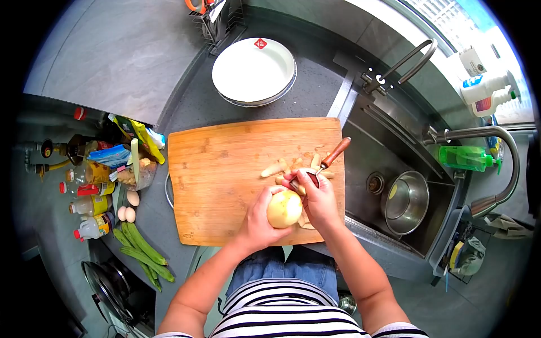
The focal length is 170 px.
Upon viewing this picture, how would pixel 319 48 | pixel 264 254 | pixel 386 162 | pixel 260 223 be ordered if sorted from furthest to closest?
pixel 386 162 → pixel 264 254 → pixel 319 48 → pixel 260 223

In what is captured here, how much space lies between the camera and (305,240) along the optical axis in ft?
1.437

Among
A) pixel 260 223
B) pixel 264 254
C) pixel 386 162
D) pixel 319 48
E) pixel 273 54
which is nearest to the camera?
pixel 260 223

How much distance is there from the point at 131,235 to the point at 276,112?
63.0 centimetres

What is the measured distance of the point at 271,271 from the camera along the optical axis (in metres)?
0.478

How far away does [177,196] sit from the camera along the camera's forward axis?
429mm

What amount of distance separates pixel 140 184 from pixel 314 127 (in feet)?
1.599

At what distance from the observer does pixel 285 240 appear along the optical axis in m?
0.430

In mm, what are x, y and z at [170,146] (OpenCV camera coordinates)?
(-297, -80, 419)

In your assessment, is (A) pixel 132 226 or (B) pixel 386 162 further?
(B) pixel 386 162

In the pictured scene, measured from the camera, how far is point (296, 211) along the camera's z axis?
0.306m

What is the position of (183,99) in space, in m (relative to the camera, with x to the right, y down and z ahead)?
(-0.273, -0.222, 0.423)

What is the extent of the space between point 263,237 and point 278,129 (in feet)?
0.830

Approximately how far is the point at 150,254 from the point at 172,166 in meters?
0.321

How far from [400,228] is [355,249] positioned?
49.5 cm

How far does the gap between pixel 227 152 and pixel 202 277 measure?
0.970 ft

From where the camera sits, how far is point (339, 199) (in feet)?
1.399

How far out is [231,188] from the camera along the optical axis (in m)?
0.428

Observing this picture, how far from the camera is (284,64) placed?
0.381 m

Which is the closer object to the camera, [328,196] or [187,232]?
[328,196]

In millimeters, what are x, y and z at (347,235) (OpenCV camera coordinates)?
(131, 111, 287)

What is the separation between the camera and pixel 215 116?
0.431m

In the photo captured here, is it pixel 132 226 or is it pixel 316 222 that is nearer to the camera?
pixel 316 222
